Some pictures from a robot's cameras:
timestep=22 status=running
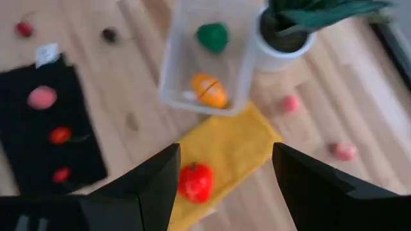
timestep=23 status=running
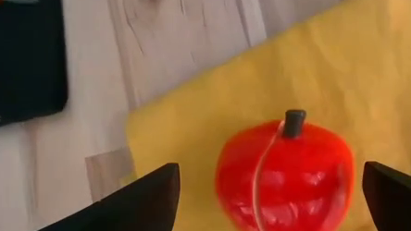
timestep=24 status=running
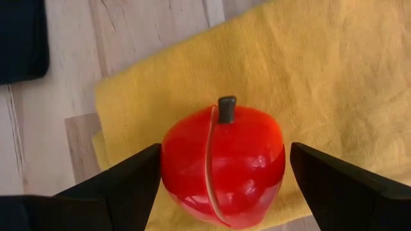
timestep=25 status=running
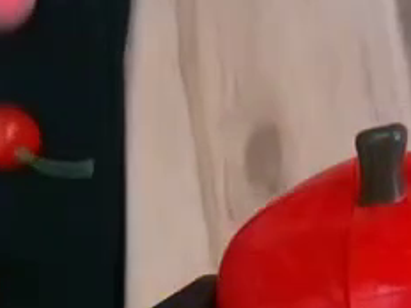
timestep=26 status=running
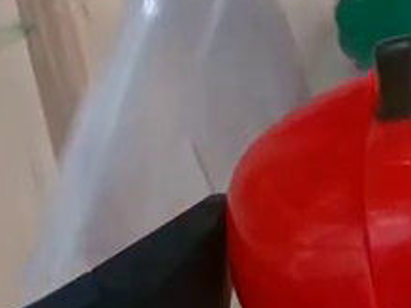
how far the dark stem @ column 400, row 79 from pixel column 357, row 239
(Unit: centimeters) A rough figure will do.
2 cm.
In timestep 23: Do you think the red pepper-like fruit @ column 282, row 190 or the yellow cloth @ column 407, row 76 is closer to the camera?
The red pepper-like fruit.
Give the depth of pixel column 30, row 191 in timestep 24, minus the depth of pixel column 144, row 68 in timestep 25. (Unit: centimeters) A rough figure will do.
-11 cm.
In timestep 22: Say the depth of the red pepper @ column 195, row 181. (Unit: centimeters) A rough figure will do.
31 cm.
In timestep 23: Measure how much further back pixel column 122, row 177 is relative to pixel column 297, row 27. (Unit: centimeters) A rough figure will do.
4 cm.
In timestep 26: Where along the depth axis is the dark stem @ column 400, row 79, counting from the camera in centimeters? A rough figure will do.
8 cm.
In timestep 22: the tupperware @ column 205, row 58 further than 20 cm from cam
Yes.
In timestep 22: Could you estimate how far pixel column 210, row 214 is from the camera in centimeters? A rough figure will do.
35 cm.
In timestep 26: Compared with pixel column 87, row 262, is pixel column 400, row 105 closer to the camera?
Yes.
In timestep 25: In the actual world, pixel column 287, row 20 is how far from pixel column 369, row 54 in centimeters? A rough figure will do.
4 cm.
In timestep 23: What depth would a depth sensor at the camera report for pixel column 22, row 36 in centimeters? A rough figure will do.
21 cm.
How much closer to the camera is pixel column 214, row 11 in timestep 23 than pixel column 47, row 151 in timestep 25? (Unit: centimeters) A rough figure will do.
9 cm.
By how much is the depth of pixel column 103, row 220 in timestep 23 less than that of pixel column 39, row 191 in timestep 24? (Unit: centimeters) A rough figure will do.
10 cm.
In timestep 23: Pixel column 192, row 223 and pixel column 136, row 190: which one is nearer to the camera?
Pixel column 136, row 190.
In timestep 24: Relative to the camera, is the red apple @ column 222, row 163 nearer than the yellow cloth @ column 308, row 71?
Yes.
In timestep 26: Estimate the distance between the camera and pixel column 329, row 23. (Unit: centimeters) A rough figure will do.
20 cm.
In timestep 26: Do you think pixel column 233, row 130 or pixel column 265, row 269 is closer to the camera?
Pixel column 265, row 269.
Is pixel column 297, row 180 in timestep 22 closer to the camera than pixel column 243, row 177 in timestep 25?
Yes.
